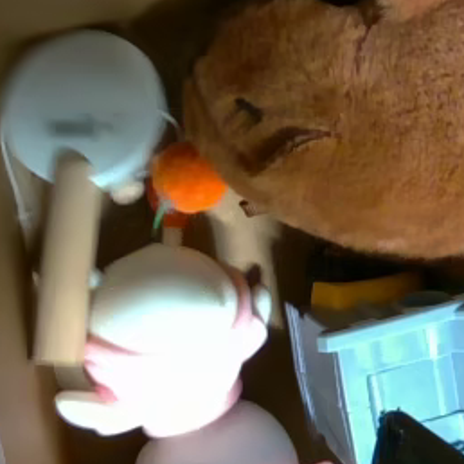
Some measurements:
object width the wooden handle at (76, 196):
0.6 in
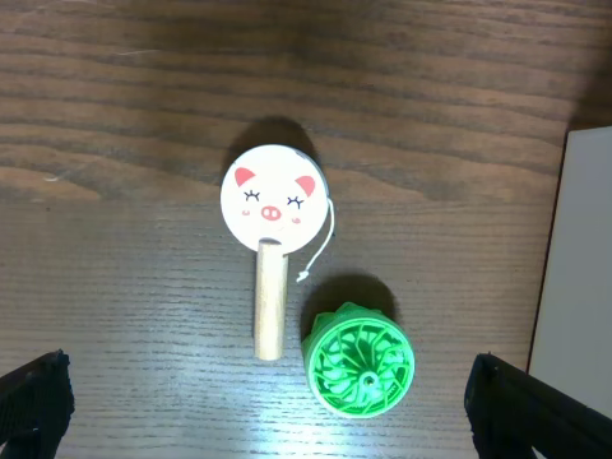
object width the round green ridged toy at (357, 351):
2.0 in
